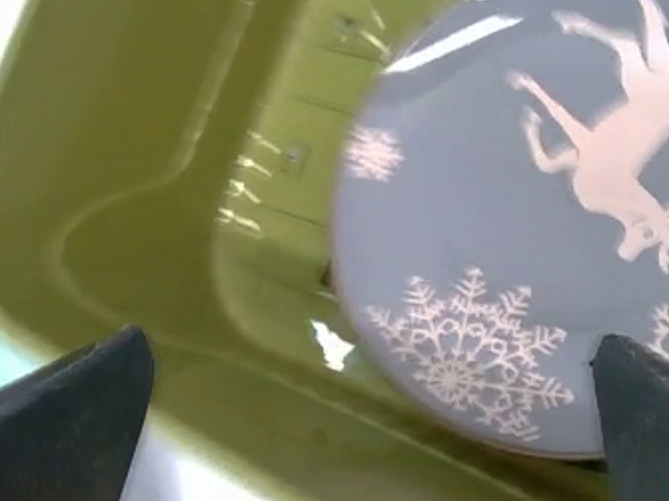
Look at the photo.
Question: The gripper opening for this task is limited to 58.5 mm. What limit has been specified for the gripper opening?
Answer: 58.5 mm

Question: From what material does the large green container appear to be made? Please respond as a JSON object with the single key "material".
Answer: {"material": "plastic"}

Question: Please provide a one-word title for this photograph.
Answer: Wintertime

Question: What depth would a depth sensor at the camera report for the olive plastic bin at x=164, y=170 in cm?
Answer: 40.4 cm.

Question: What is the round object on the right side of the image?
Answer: It is a decorated plate with pale snowflake and animal designs.

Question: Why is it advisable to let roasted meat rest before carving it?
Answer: Resting allows the meat to retain more of its juices when it is carved.

